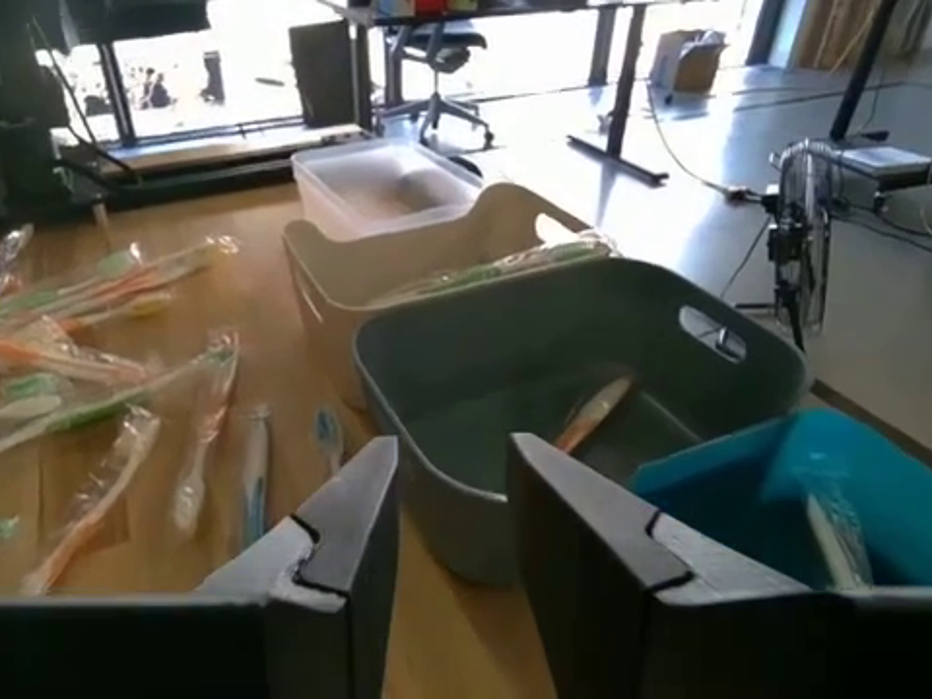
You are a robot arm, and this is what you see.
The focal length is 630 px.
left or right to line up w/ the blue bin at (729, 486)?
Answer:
right
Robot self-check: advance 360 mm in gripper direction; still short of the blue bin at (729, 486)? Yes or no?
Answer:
no
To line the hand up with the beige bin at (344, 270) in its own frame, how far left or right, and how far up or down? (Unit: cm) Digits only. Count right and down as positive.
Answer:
[-5.5, 5.5]
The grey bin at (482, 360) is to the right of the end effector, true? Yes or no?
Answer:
yes
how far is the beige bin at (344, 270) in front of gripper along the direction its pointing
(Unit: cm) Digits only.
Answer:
36.9
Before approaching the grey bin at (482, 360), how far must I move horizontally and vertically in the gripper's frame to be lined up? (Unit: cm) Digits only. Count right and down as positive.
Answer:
[3.7, 8.4]
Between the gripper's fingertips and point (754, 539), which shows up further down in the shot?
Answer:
point (754, 539)
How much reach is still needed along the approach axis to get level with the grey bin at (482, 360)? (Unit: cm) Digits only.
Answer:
26.0
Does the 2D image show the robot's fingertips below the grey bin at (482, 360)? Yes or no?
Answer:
yes
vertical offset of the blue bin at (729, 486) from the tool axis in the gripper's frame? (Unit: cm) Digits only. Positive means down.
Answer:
11.1
